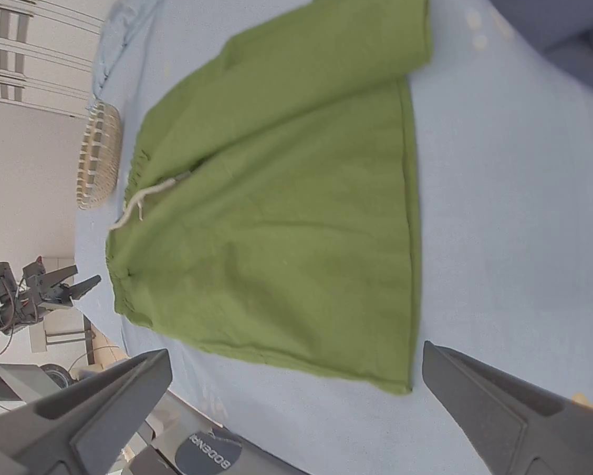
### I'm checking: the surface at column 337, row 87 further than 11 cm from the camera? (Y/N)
Y

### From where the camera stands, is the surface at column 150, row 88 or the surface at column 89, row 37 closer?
surface at column 150, row 88

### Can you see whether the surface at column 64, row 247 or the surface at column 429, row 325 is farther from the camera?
surface at column 64, row 247

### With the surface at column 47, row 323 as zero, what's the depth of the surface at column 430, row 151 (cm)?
-212.4

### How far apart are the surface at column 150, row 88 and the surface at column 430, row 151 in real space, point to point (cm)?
55.2

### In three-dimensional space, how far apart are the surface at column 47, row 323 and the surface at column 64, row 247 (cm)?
89.0

